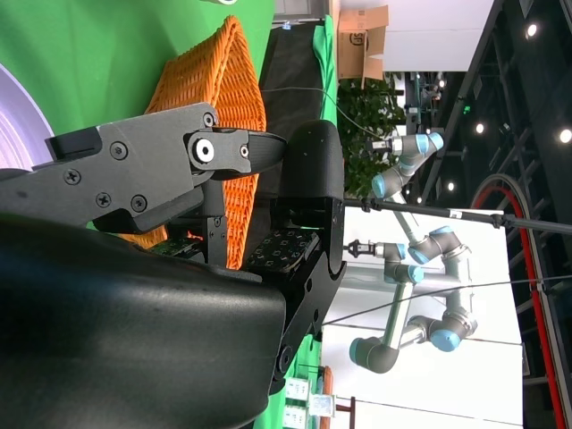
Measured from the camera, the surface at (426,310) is 180.7 centimeters away.
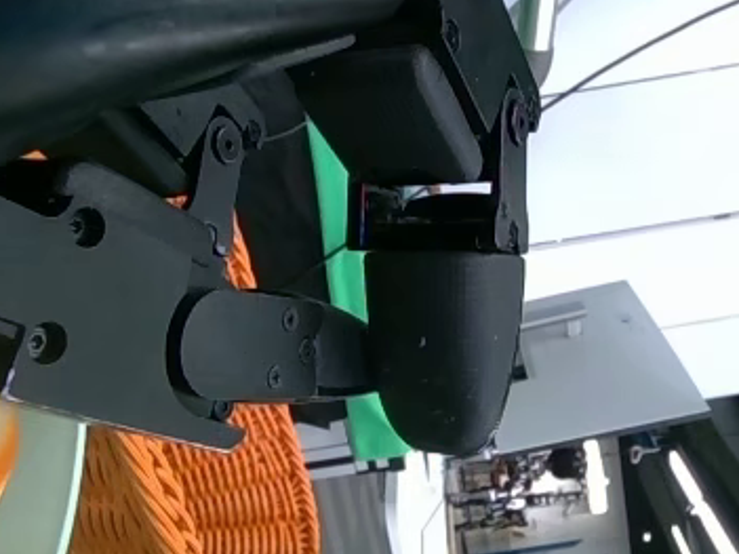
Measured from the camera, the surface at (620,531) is 553.3 centimeters away.
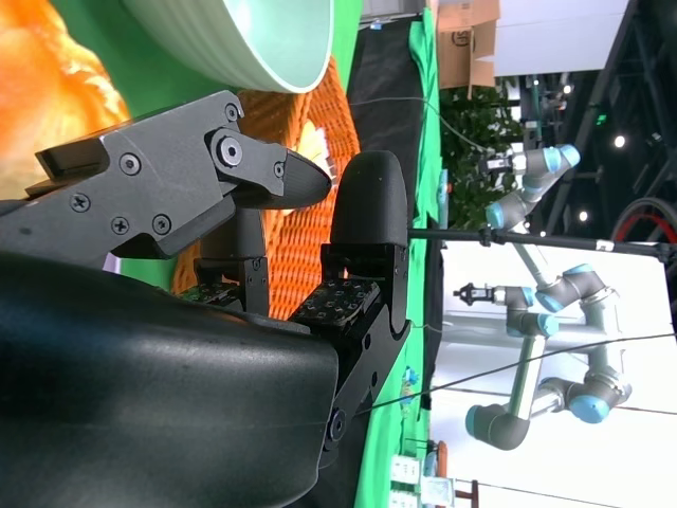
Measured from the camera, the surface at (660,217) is 489.4 centimeters away.
